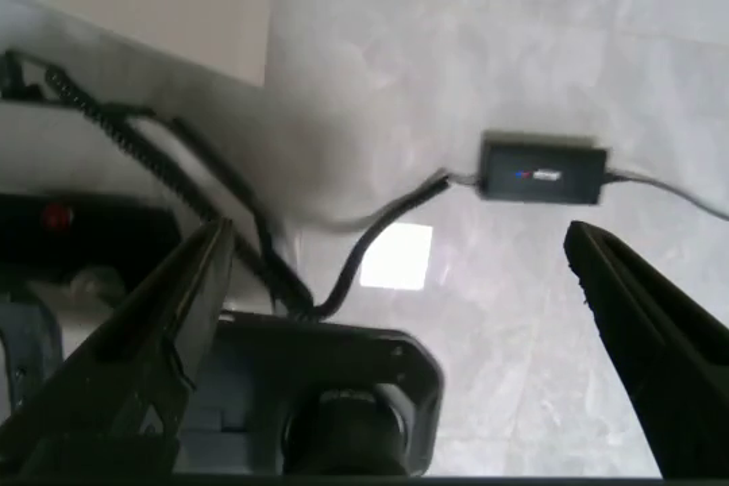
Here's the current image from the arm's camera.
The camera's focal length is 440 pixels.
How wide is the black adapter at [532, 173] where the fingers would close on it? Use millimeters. About 97 mm
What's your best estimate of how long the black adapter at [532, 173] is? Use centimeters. About 22.4 cm
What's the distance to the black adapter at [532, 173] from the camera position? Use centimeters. About 76.1 cm
